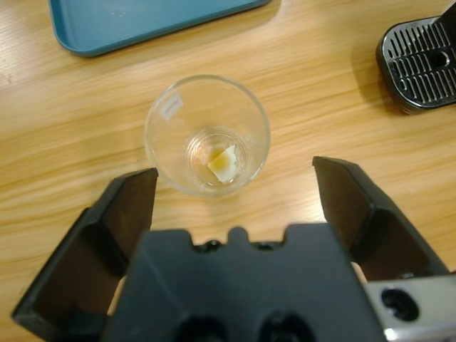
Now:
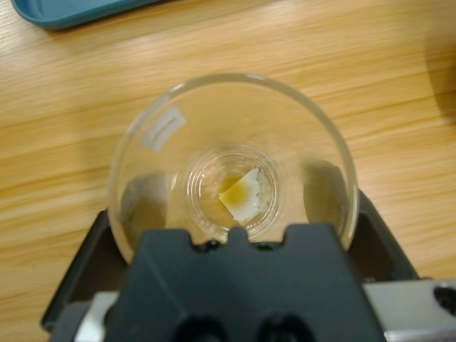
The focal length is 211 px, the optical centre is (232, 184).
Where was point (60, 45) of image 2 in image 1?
[91, 67]
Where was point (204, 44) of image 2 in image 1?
[194, 63]
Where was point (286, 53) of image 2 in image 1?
[251, 66]
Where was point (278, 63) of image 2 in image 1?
[246, 73]
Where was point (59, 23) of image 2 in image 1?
[91, 52]
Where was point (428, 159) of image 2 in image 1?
[357, 133]
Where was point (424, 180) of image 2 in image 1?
[354, 148]
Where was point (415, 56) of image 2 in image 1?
[343, 62]
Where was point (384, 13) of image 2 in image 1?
[319, 33]
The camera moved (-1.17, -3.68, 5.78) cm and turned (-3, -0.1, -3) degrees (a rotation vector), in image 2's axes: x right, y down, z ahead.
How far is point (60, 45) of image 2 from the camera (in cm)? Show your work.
In image 1: (91, 67)
Lens distortion: too large to triangulate
Depth by eye ≈ 14.7 cm
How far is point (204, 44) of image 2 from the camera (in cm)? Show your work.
In image 1: (194, 63)
Lens distortion: small
Corrected for the turn = (194, 63) rotated by (3, 0.1, 3) degrees = (200, 46)
Shift in x = 200 − 204 = -4 px, too small to triangulate
Depth by eye ≈ 14.6 cm
